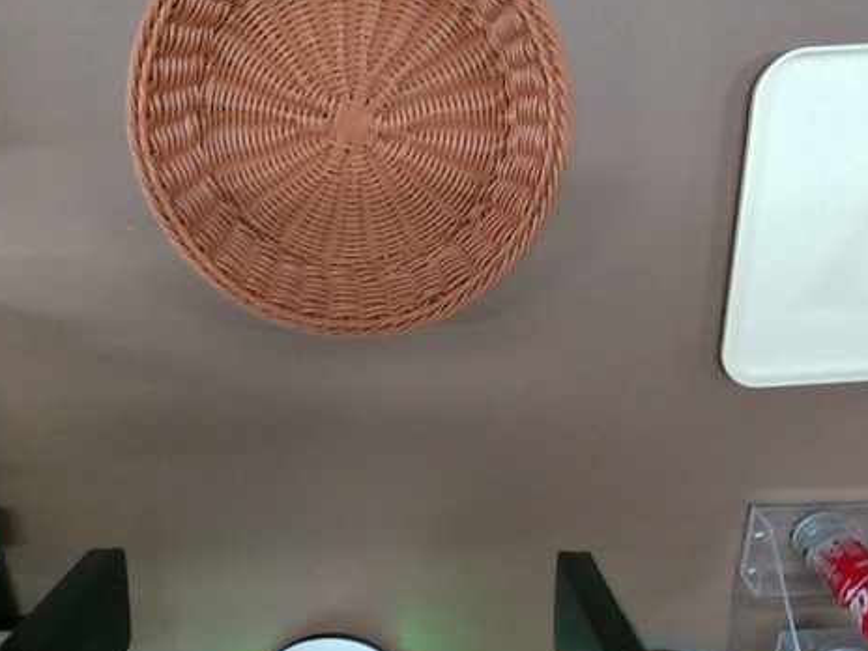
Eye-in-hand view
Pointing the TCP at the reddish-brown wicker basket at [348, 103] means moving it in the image up.
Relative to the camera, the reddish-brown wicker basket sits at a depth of 509 mm.
